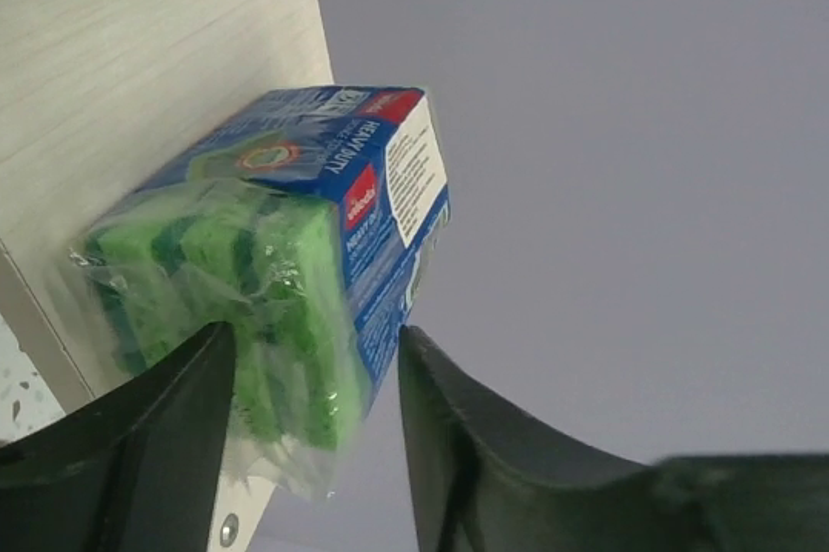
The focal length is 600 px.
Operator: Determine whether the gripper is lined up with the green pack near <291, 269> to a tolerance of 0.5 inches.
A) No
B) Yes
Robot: A
